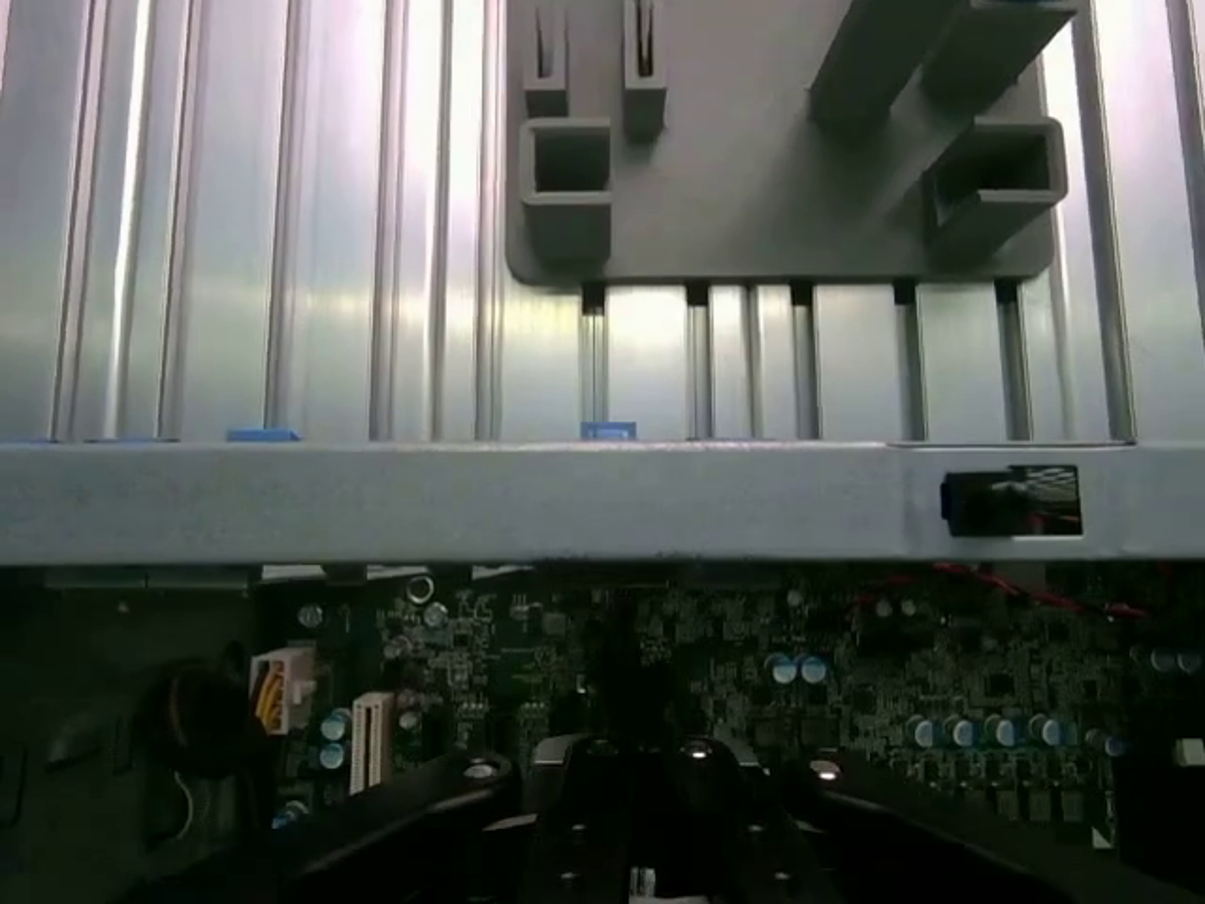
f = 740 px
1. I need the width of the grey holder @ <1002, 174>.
roughly 3.8 cm
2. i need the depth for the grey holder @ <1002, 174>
roughly 26.0 cm
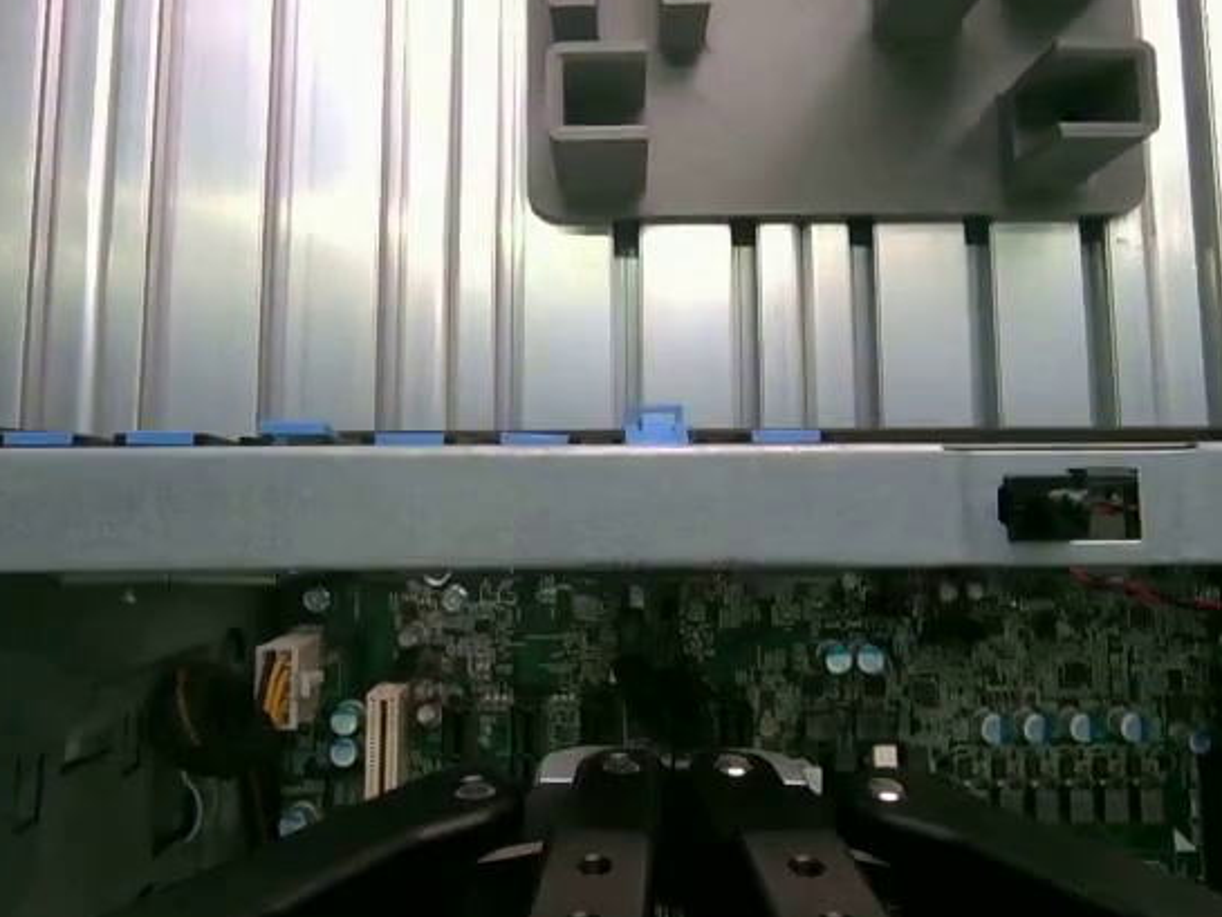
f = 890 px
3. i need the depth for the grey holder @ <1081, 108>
roughly 27.8 cm
